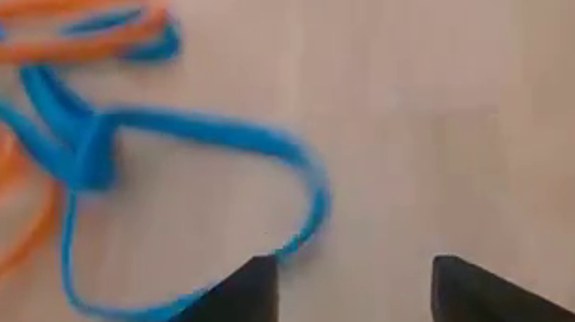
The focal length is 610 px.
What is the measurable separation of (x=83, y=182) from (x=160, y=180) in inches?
0.75

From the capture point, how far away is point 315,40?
179 mm

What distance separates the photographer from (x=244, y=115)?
0.168 meters

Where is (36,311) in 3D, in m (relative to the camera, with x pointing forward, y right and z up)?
(0.144, -0.060, -0.036)

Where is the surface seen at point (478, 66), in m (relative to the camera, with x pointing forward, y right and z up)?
(0.166, 0.052, 0.026)

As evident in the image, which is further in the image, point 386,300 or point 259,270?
point 386,300

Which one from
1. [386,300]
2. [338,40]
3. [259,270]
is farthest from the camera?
[338,40]

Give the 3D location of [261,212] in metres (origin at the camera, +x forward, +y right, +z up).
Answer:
(0.150, -0.006, -0.013)

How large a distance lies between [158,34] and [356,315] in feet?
0.337

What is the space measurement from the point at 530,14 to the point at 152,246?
123 mm

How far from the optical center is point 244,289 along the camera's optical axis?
87 millimetres

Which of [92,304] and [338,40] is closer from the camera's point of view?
[92,304]

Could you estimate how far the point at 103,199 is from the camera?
0.520 ft

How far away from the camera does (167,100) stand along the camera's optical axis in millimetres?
174

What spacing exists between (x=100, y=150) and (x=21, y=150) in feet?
0.080

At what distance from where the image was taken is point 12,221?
0.158 m

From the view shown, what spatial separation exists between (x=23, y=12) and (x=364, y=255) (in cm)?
13.6

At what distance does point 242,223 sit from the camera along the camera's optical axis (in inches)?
5.88

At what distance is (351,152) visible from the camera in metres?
0.156

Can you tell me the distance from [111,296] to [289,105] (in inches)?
2.67

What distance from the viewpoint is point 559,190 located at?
143 mm

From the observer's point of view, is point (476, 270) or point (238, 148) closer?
point (476, 270)

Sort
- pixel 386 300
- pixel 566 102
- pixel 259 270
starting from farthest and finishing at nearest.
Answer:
pixel 566 102 → pixel 386 300 → pixel 259 270
